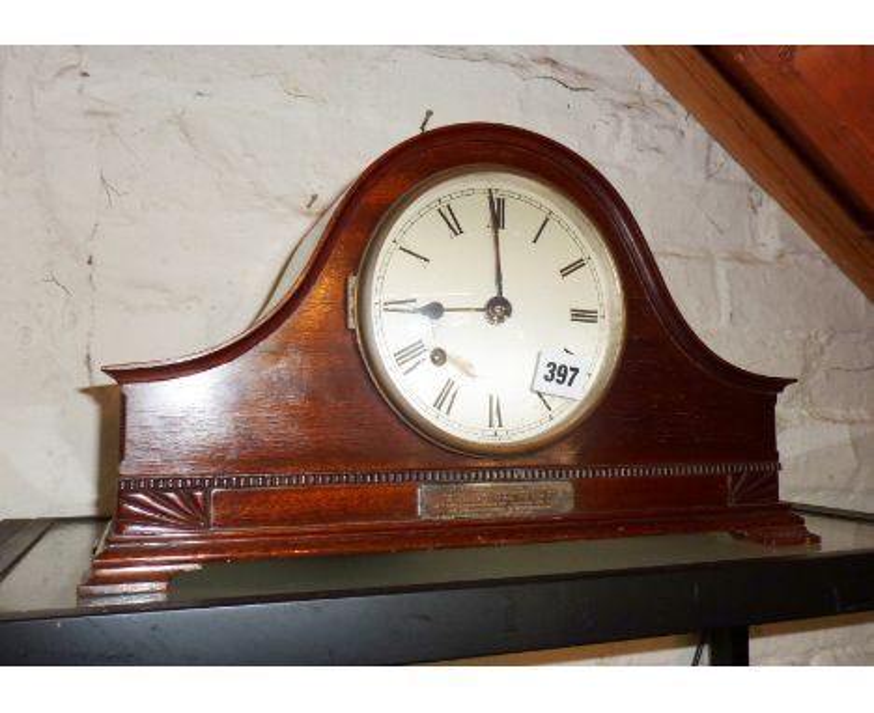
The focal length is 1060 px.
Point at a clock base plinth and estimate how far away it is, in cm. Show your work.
Pixel: (264, 544)
Edges: (90, 572), (796, 516)
Span in the image = √((796 - 90)² + (572 - 516)²) = 708 px
Actual span ≈ 37.8 cm
Depth = focal length · actual span / span in the image = 1060 · 37.8 / 708 = 56.6 cm
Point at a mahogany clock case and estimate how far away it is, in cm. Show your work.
Pixel: (383, 476)
Edges: (126, 454), (787, 381)
Span in the image = √((787 - 126)² + (454 - 381)²) = 665 px
Actual span ≈ 37.0 cm
Depth = focal length · actual span / span in the image = 1060 · 37.0 / 665 = 59.0 cm
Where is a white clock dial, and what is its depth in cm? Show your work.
Pixel: (488, 312)
Edges: (462, 174), (518, 450)
Span in the image = √((518 - 462)² + (450 - 174)²) = 282 px
Actual span ≈ 16.3 cm
Depth = focal length · actual span / span in the image = 1060 · 16.3 / 282 = 61.3 cm
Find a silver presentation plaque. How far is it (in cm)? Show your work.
Pixel: (495, 501)
Edges: (419, 503), (572, 497)
Span in the image = √((572 - 419)² + (503 - 497)²) = 153 px
Actual span ≈ 8.7 cm
Depth = focal length · actual span / span in the image = 1060 · 8.7 / 153 = 60.3 cm
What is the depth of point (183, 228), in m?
0.776
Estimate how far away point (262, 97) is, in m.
0.808
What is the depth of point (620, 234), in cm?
64.1
